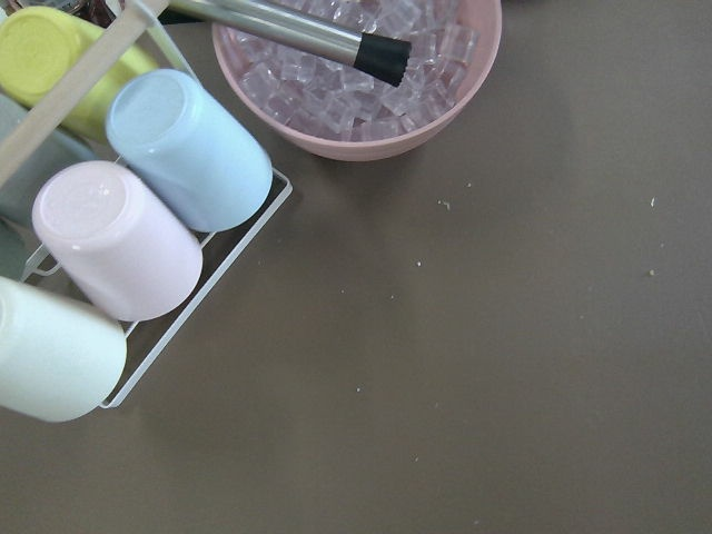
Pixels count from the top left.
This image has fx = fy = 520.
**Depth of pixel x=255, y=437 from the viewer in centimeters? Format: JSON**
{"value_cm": 38.9}

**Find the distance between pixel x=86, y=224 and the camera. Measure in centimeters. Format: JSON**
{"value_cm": 25.9}

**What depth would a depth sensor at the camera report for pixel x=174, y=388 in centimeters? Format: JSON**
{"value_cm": 39.9}

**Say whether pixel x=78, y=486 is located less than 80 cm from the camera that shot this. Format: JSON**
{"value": true}

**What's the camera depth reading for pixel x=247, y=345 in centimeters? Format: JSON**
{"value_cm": 40.4}

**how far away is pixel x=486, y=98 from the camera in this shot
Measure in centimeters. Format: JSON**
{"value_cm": 44.1}

